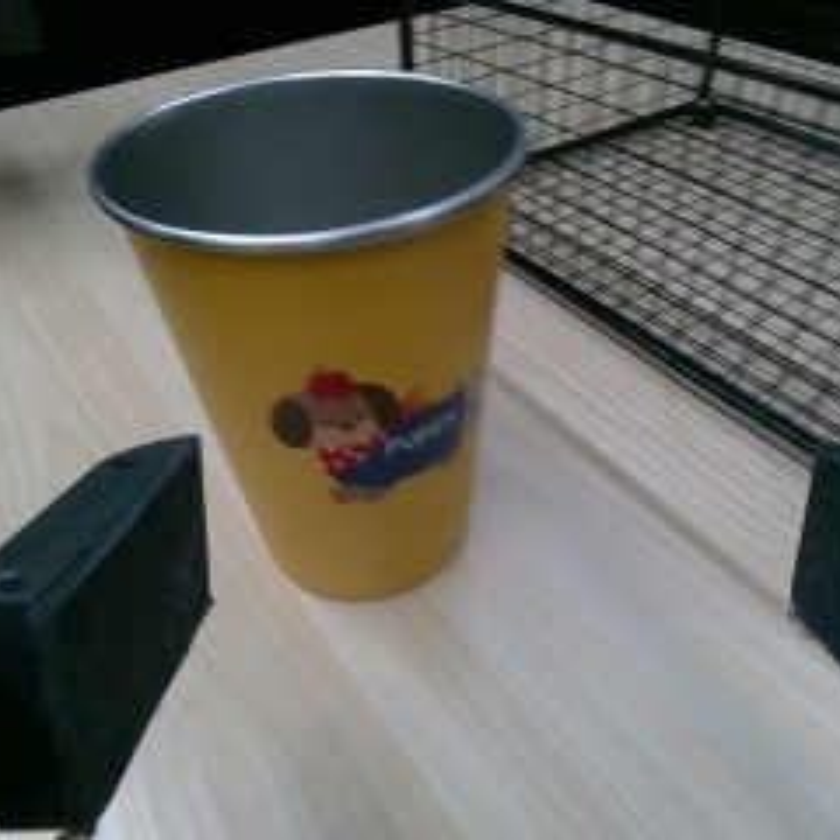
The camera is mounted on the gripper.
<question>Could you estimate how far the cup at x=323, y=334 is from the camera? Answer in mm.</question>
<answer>137mm</answer>
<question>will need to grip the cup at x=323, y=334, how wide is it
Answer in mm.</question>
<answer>69mm</answer>
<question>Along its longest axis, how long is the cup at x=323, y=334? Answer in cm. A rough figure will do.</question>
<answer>11cm</answer>
